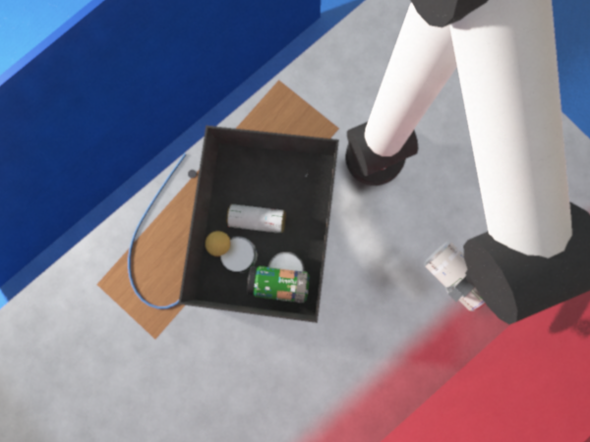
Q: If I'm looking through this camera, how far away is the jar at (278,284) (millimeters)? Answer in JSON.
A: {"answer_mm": 953}
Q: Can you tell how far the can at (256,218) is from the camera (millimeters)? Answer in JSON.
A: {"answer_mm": 1028}
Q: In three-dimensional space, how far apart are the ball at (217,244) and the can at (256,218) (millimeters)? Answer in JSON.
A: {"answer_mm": 108}
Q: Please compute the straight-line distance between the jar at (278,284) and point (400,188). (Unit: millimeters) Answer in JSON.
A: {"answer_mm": 384}
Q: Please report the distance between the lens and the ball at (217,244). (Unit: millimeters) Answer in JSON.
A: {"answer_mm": 987}
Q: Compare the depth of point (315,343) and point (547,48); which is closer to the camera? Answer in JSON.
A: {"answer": "point (547,48)"}
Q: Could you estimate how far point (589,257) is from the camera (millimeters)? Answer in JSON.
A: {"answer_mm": 476}
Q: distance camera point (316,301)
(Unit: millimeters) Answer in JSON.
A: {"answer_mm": 1049}
